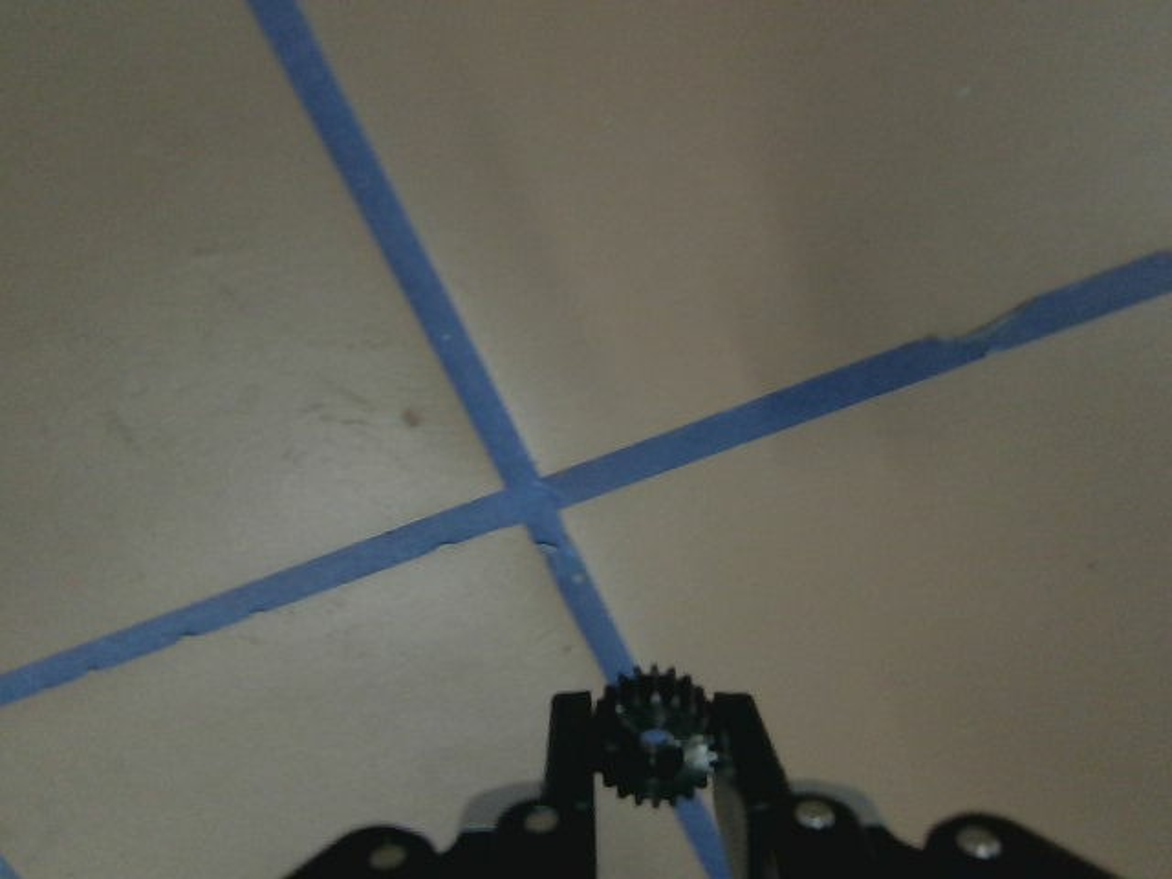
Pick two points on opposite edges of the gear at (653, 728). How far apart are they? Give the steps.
Physical size ~ 2.1 cm
Edges: (647, 673), (661, 801)
Apparent size = sqrt((661 - 647)**2 + (801 - 673)**2) = 129 px
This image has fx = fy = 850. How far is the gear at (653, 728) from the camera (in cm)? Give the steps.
Distance = focal length * physical size / apparent size = 850 * 2.1 / 129 = 13.8 cm
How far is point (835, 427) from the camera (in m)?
0.207
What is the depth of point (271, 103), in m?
0.190
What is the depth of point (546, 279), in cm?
19.9
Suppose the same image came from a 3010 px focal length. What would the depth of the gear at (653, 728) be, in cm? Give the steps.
Distance = focal length * physical size / apparent size = 3010 * 2.1 / 129 = 49.0 cm
